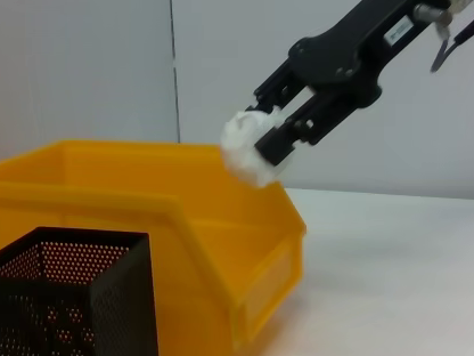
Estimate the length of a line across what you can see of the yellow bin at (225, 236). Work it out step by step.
Physical size: about 23.0 cm
Opposite edges: (19, 157), (275, 307)
Size in the image = sqrt((275 - 19)^2 + (307 - 157)^2) = 297 px
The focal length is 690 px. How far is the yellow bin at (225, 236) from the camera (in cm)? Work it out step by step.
Depth = focal length * physical size / size in the image = 690 * 23.0 / 297 = 53.4 cm
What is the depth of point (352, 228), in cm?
69.6
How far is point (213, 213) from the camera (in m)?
0.54
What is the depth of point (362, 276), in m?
0.58
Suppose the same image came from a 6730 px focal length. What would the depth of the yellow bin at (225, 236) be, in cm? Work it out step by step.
Depth = focal length * physical size / size in the image = 6730 * 23.0 / 297 = 521.2 cm
